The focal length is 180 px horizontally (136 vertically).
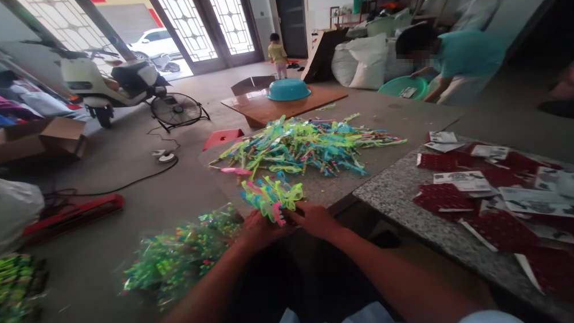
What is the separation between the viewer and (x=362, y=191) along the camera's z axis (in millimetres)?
563

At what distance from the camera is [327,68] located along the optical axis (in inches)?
107.61

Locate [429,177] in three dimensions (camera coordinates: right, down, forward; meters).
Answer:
(0.466, 0.071, 0.571)

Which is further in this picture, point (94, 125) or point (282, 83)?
point (94, 125)

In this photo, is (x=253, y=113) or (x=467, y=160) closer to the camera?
(x=467, y=160)

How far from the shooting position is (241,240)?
1.453 ft

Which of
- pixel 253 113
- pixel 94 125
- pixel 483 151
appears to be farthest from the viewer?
pixel 94 125

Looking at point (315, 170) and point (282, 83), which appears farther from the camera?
point (282, 83)

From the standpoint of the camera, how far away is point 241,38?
447.2 centimetres

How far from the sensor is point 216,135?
52.25 inches

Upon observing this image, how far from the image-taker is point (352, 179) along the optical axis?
606mm

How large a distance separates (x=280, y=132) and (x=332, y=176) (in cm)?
31.6

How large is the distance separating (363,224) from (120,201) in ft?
5.092

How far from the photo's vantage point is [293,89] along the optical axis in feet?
4.032

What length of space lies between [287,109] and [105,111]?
259.6 cm

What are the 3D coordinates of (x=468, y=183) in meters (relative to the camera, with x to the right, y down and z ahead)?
(0.515, 0.082, 0.492)

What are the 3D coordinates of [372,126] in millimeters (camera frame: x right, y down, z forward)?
(419, -230, 862)

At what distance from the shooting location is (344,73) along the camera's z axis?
255.6 centimetres

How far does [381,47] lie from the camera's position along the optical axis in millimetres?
2018

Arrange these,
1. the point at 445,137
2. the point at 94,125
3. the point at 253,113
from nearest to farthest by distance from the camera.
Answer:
the point at 445,137 < the point at 253,113 < the point at 94,125

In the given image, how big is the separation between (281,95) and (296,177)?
0.911 m

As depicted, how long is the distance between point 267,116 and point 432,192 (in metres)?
0.921

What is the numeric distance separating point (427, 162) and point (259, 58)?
20.085 feet
